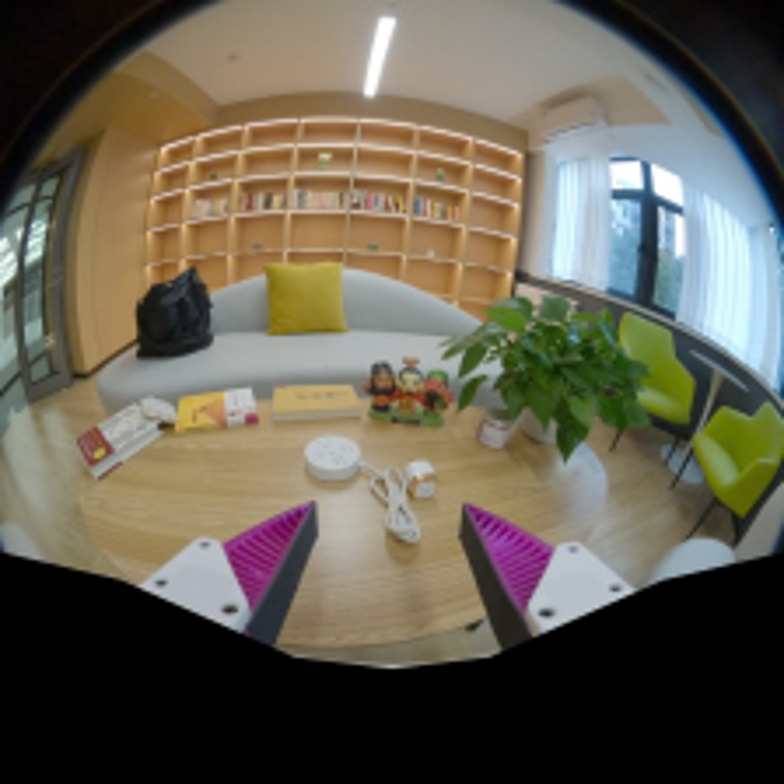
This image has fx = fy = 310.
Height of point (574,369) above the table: 221 mm
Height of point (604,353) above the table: 255 mm
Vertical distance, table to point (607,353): 256 mm
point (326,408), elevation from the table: 17 mm
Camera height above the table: 367 mm
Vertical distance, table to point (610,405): 165 mm
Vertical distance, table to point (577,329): 279 mm
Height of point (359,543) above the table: 0 mm
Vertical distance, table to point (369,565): 0 mm
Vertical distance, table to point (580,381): 209 mm
